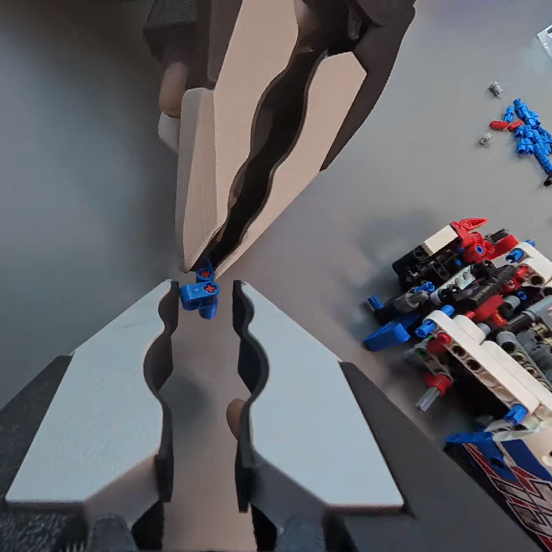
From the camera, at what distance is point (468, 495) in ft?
0.220

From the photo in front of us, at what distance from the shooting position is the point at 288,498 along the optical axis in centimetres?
6.5

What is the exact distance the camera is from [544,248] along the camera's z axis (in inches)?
12.10

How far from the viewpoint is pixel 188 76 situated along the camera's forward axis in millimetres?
131

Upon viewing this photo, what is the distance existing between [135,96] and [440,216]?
201 millimetres

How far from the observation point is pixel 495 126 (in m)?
0.343

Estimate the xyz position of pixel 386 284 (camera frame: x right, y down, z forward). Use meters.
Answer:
(0.059, 0.007, 0.229)

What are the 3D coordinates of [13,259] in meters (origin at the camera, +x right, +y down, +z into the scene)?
(-0.111, -0.007, 0.143)

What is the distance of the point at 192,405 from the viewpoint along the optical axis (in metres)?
0.152

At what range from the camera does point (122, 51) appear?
0.216m

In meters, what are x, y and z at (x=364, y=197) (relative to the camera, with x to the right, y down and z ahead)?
(0.050, -0.045, 0.251)

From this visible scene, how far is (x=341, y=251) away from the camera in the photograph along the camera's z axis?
0.739 ft

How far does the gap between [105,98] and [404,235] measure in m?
0.188

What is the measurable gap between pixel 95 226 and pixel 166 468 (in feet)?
0.431

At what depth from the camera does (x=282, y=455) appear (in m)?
0.069
